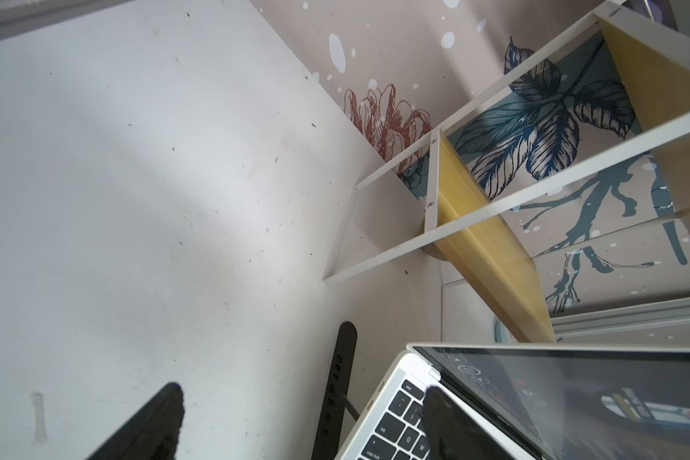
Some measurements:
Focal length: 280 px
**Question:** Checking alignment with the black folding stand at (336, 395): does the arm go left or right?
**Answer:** Right

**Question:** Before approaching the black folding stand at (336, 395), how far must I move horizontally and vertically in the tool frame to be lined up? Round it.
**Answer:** 1 inch to the right and 8 inches down

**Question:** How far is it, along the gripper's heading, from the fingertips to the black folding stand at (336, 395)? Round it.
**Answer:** About 6 inches

